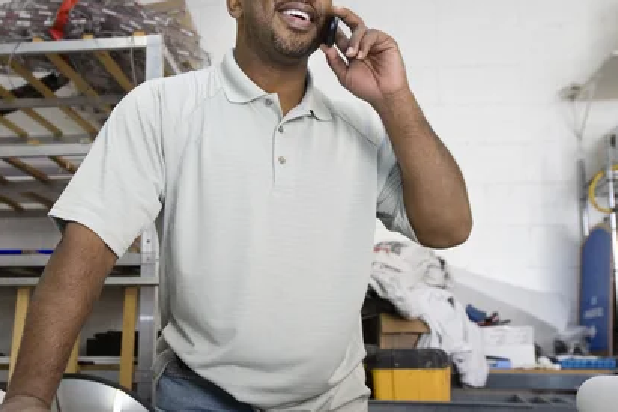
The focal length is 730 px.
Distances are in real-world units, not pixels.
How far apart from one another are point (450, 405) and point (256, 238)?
1.25m

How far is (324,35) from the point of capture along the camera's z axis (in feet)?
4.78

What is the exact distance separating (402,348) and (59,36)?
175cm

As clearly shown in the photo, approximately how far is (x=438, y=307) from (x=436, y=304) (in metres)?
0.01

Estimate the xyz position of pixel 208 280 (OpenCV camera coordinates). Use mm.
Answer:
(-169, 125, 1222)

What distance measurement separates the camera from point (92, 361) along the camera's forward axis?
318cm

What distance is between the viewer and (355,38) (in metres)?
1.39

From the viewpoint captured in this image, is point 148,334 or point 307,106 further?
point 148,334

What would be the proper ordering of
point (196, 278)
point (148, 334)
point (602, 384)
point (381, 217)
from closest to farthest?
point (602, 384)
point (196, 278)
point (381, 217)
point (148, 334)

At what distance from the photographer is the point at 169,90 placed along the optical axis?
135 cm

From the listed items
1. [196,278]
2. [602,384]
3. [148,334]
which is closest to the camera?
[602,384]

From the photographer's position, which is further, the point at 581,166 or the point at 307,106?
the point at 581,166

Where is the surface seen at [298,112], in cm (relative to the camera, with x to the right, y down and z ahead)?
(-2, -18, 137)

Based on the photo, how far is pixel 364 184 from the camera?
1.37m

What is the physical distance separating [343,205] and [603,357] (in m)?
2.57

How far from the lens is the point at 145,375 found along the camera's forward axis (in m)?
2.59

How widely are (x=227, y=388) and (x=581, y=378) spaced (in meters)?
2.35

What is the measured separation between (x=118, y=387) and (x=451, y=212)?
1303 millimetres

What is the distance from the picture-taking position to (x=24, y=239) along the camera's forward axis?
3951 millimetres

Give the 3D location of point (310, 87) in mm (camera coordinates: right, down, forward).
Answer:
(2, -234, 1454)

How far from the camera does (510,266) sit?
12.7 feet

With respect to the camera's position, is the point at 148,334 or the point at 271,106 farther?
the point at 148,334

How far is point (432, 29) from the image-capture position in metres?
4.07
